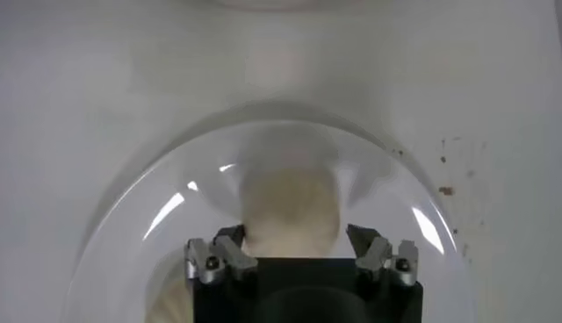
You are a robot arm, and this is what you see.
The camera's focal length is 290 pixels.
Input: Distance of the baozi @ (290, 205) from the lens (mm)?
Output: 238 mm
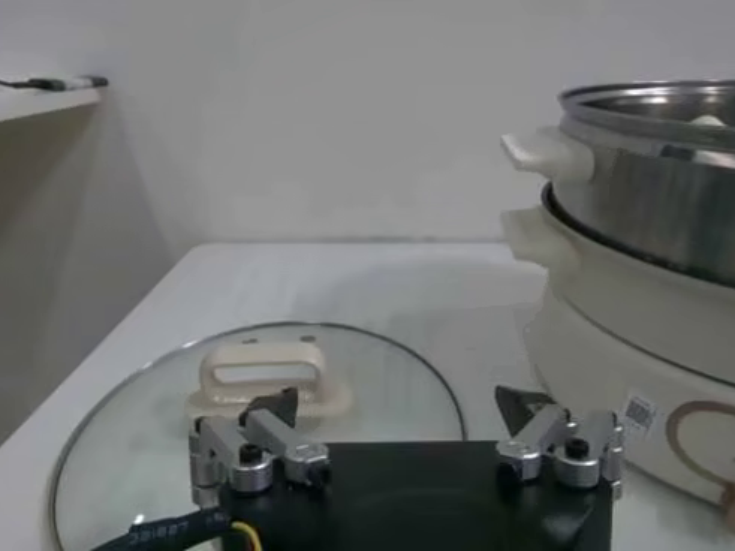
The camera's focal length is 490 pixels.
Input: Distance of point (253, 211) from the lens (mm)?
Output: 670 mm
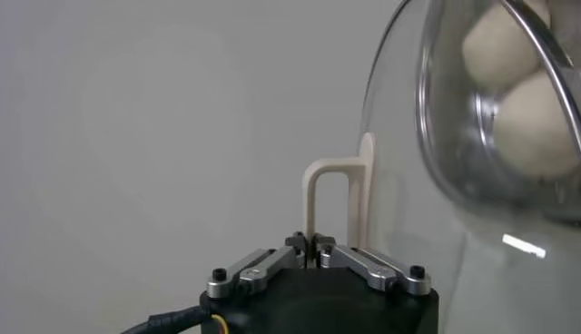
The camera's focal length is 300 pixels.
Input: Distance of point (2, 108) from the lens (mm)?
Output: 514 mm
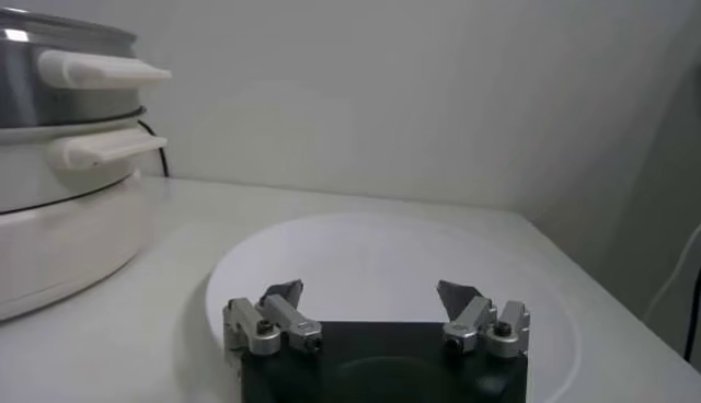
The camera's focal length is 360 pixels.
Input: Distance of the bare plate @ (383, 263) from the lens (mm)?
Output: 410 mm
